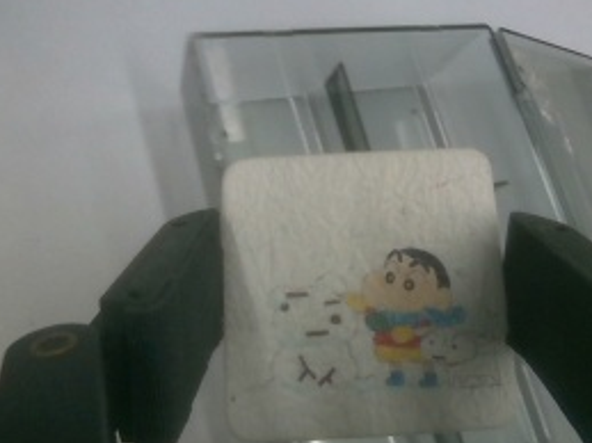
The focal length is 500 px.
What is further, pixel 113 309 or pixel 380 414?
pixel 380 414

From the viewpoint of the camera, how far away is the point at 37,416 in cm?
5.3

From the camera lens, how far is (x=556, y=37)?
0.280 m

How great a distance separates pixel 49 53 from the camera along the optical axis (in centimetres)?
18.9

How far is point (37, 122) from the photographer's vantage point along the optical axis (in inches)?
7.16

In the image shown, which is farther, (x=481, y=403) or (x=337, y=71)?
(x=337, y=71)

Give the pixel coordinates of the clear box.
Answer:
[570, 110]

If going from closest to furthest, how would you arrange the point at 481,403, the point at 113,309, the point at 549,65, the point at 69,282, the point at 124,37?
the point at 113,309, the point at 481,403, the point at 69,282, the point at 124,37, the point at 549,65

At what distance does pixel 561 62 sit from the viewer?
9.77 inches

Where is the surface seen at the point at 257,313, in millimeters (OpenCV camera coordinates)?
(-7, 17, 91)

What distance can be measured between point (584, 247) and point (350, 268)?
3.9cm

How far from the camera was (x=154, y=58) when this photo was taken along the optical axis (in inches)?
7.93

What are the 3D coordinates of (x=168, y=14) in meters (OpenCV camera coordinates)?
(-0.053, -0.087, 0.208)

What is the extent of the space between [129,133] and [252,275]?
12.1 cm

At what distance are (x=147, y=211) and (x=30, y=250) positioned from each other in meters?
0.040

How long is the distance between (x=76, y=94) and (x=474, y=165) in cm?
15.4

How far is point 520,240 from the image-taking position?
3.45 inches

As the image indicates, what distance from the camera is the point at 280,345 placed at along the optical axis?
0.295ft
